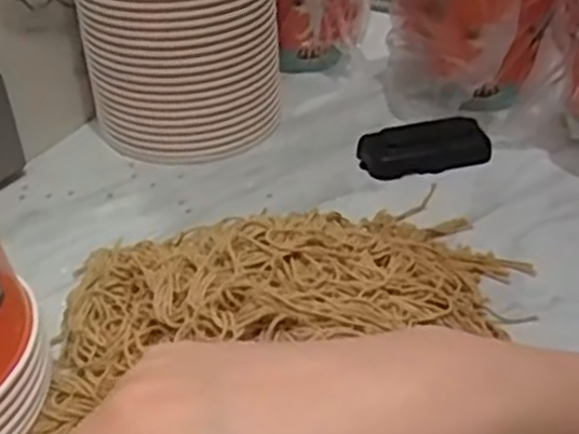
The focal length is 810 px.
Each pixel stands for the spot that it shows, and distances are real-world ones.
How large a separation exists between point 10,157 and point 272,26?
24.1cm

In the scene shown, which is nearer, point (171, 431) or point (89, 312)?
point (171, 431)

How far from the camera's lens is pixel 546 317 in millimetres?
518

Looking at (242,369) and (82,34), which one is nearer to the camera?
(242,369)

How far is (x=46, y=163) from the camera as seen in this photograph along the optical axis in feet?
2.258

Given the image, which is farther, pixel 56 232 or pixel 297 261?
pixel 56 232

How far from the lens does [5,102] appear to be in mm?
635

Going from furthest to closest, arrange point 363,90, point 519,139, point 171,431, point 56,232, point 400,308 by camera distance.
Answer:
point 363,90 → point 519,139 → point 56,232 → point 400,308 → point 171,431

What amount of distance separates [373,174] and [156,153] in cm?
19.4

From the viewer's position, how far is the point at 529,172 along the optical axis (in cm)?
65.3

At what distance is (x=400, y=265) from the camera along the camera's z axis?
19.76 inches

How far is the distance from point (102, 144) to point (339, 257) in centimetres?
31.0

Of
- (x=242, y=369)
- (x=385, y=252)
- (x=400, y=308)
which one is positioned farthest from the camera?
(x=385, y=252)

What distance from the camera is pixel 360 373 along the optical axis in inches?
8.75

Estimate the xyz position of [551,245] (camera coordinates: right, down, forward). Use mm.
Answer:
(187, 20, 574)

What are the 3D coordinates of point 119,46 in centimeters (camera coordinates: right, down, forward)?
(-14.0, -14.1, 66.7)

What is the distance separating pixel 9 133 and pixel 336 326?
1.168ft

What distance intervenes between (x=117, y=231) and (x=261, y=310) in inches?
8.83

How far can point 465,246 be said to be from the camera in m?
0.576

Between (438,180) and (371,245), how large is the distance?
0.152 m

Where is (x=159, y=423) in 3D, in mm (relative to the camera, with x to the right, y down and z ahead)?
(-31, 50, 196)

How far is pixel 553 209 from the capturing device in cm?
60.6

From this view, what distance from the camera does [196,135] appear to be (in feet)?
2.318
